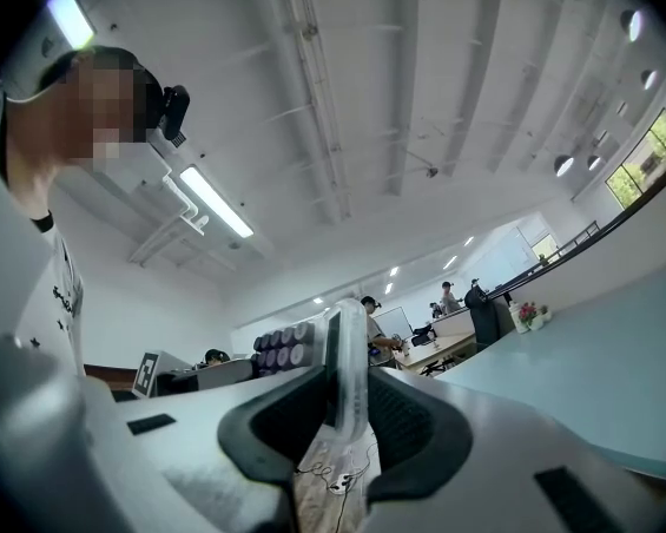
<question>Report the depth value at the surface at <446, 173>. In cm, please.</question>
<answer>Looks like 328.1cm.</answer>
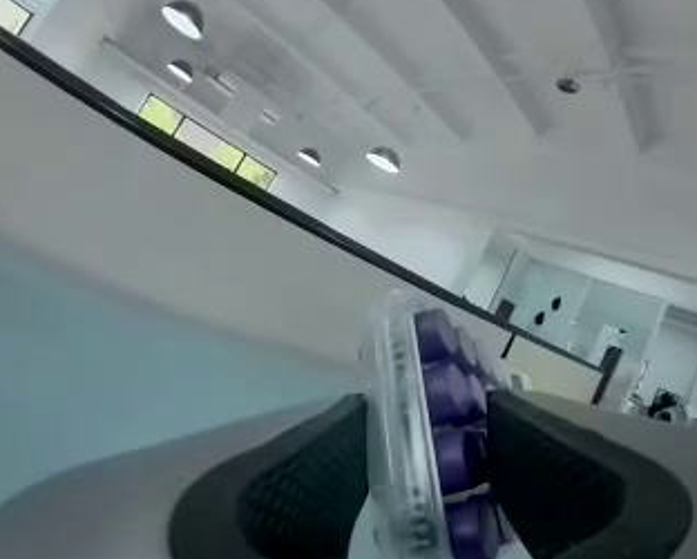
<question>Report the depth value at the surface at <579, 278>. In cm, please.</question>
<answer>Looks like 453.3cm.</answer>
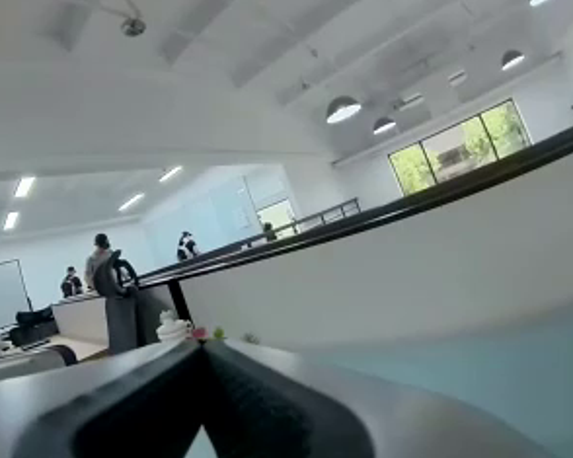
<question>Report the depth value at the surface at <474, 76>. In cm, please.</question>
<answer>Looks like 499.6cm.</answer>
